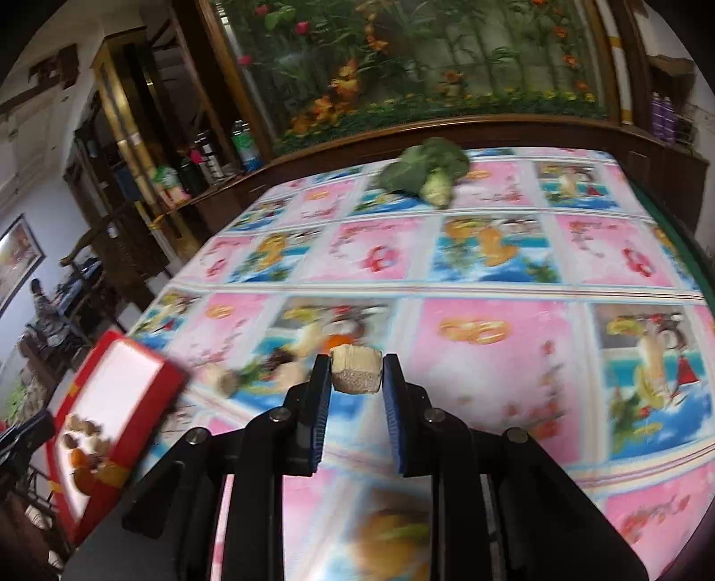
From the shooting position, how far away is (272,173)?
138.1 cm

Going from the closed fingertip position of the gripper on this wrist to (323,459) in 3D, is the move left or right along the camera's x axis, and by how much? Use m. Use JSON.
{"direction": "left", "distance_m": 0.021}

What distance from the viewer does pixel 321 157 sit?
4.035 ft

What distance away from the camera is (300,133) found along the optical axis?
1.24 metres

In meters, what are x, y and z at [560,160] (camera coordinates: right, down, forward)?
(0.337, -0.220, 0.315)

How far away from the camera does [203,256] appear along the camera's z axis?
18.39 inches

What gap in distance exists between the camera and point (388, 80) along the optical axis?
0.94 m

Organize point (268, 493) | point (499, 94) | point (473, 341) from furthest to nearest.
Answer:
1. point (499, 94)
2. point (473, 341)
3. point (268, 493)

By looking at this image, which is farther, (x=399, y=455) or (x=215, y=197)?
(x=215, y=197)

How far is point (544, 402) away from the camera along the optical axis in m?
0.13

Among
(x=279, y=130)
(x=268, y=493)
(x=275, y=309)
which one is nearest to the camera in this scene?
(x=268, y=493)

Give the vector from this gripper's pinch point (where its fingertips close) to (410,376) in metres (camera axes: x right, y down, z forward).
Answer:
(0.037, 0.019, 0.050)

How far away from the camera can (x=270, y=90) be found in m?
1.11

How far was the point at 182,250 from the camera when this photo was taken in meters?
1.97

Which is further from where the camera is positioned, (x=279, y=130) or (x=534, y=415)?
(x=279, y=130)

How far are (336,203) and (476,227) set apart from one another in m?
0.26

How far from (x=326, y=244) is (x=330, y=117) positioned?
110.8cm

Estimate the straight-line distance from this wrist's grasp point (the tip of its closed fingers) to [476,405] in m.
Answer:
0.08

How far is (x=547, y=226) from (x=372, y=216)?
234mm

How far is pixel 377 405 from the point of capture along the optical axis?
0.17 m

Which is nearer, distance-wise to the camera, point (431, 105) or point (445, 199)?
point (445, 199)

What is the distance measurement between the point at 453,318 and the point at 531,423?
0.10m

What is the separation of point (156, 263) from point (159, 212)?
62.80 inches

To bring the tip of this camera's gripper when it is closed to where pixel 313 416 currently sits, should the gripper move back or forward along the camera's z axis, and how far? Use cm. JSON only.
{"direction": "back", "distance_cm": 5.4}

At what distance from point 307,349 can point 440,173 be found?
0.28 metres

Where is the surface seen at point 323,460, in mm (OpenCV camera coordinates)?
(-19, 104, 150)

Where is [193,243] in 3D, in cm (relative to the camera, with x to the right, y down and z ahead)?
(-131.3, -41.5, 194.8)
